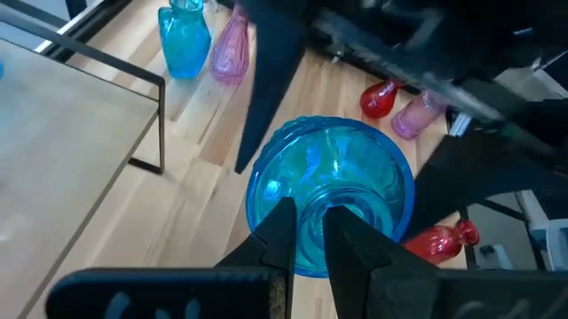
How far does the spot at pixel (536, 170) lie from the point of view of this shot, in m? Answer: About 0.112 meters.
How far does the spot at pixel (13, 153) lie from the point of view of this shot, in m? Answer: About 0.213 meters.
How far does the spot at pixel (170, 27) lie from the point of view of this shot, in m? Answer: About 0.409 meters.
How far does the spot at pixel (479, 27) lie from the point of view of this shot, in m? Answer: About 0.103 meters.
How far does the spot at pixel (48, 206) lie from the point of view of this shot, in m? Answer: About 0.204 meters.
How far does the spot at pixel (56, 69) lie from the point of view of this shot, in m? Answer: About 0.258 meters.
